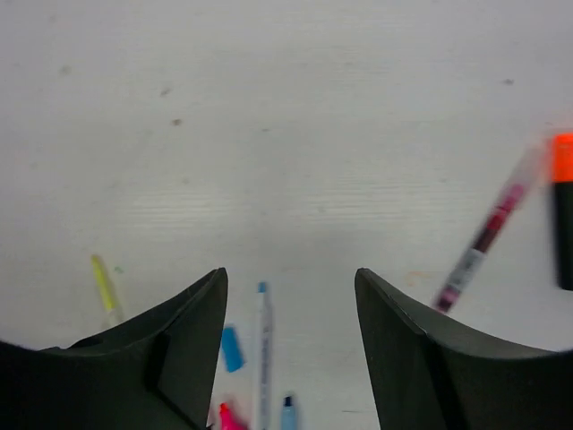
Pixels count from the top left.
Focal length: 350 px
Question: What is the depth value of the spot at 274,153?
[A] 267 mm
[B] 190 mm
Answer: [A] 267 mm

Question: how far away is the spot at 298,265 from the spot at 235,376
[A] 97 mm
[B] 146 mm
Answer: [A] 97 mm

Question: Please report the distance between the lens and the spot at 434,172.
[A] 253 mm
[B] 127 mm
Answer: [A] 253 mm

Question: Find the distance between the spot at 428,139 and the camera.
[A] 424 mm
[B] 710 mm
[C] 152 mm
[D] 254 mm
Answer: [D] 254 mm

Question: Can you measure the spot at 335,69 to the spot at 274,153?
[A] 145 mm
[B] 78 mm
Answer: [B] 78 mm

